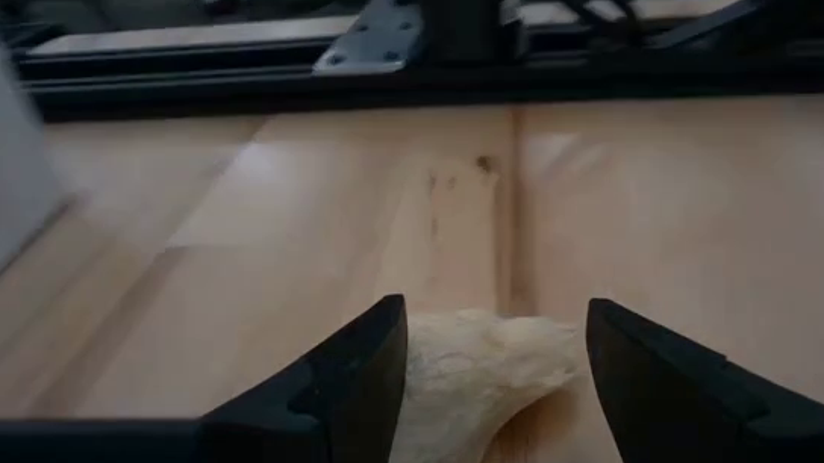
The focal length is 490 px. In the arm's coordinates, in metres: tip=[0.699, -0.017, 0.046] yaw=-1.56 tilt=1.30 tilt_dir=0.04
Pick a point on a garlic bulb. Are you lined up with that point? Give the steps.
Garlic bulb: at (464, 386)
Going straight down, the gripper lands at: (506, 362)
Error right in the image ≈ -0.010 m
Error up in the image ≈ -0.007 m
Image right, in the arm's axes = (cos(yaw), sin(yaw)) = (cos(-1.56), sin(-1.56)) = (0.011, -1.000)
Image up, in the arm's axes = (-sin(yaw), cos(yaw)) = (1.000, 0.011)
Move = error right * image right + error up * image up = -0.010 * (0.011, -1.000) + (-0.007) * (1.000, 0.011) = (-0.007, 0.010) m
Target = tip + move = (0.699, -0.017) + (-0.007, 0.010) = (0.692, -0.007) m
Distance to move = sqrt((-0.007)^2 + 0.010^2) = 0.012 m
Lined up (within 0.02 m)? 0.012 < 0.02, so yes
